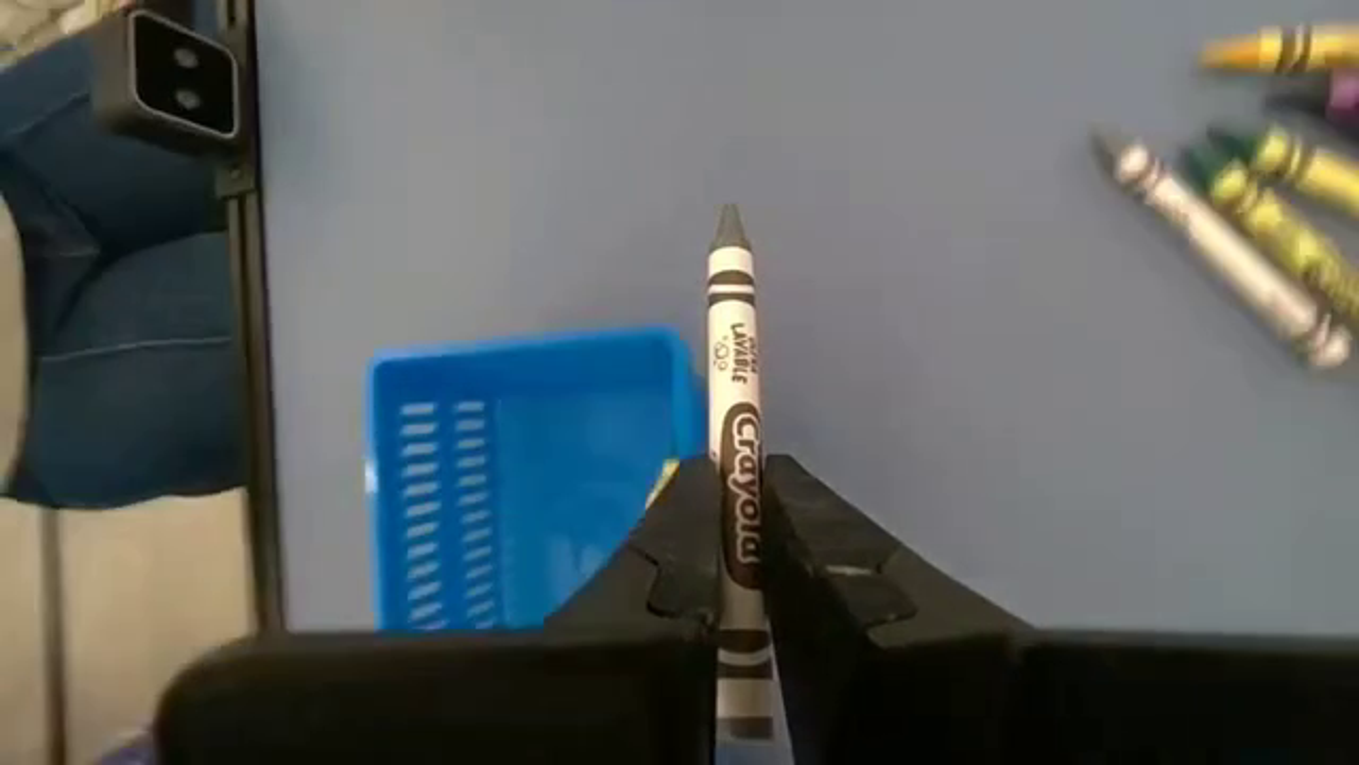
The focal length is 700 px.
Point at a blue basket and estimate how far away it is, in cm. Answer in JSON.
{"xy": [531, 428], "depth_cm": 26.8}
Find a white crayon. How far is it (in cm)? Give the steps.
Location: (1277, 298)
Edge pixels: (1100, 134), (1344, 361)
Size in the image = √((1344 − 1100)² + (361 − 134)²) = 333 px
Actual size ≈ 8.9 cm
Distance = focal length × actual size ÷ size in the image = 700 × 8.9 ÷ 333 = 18.7 cm
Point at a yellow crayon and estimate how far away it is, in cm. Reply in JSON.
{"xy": [1304, 49], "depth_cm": 18.6}
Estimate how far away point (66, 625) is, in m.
1.512
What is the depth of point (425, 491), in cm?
23.8
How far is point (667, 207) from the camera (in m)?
0.255
